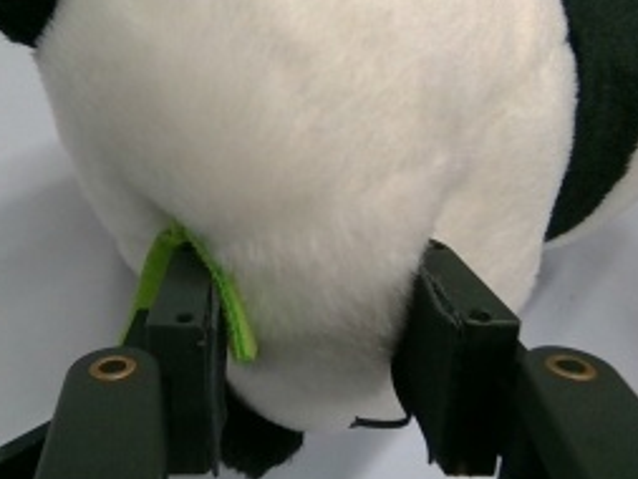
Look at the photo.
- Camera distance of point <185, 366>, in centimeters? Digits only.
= 7.2
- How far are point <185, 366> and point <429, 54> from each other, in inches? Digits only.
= 2.6
